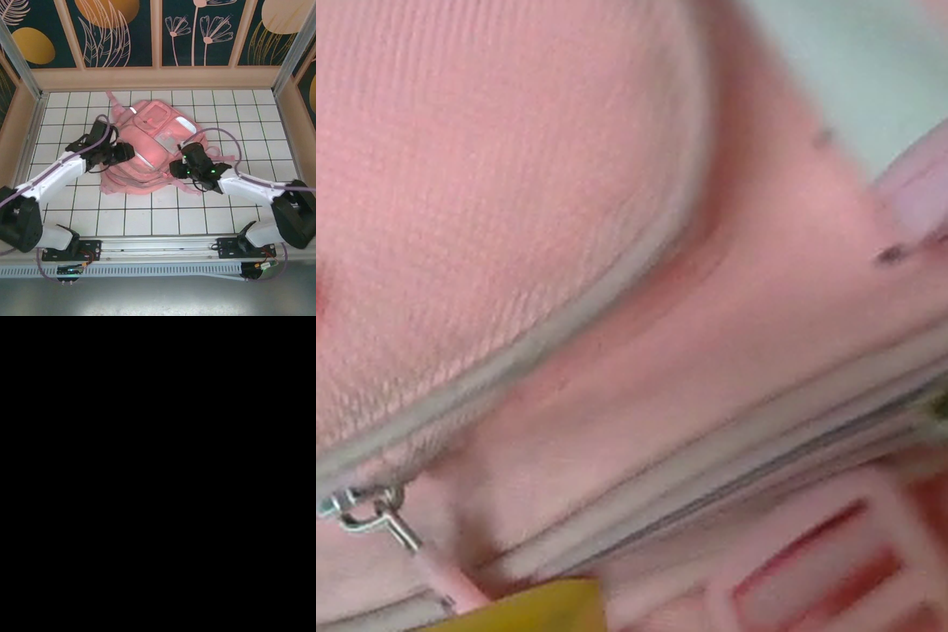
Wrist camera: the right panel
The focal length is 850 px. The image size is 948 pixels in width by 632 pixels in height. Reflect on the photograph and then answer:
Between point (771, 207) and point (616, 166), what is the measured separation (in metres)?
0.02

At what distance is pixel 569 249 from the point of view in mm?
123

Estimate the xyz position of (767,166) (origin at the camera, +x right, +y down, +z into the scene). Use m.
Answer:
(0.019, -0.021, 0.119)

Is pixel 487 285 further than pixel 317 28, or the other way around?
pixel 317 28

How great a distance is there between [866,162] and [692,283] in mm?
30

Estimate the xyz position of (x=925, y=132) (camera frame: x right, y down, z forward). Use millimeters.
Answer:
(39, -25, 109)

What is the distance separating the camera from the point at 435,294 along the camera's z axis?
13.1 cm

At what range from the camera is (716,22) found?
127mm

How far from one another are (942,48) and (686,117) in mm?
37

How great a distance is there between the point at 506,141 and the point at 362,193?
2.6 centimetres

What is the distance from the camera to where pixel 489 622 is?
0.08 meters

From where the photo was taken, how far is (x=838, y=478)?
0.11m

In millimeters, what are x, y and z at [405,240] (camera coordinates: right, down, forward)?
(-34, -12, 136)

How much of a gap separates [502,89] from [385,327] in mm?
40

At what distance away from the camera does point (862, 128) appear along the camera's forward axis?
0.372 ft

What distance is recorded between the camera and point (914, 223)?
0.358 feet

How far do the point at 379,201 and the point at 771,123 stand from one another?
63mm

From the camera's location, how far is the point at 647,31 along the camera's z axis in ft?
0.43

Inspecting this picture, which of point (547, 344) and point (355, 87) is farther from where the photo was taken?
point (355, 87)

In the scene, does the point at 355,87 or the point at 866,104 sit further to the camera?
the point at 355,87

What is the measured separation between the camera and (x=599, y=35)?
13.3 cm
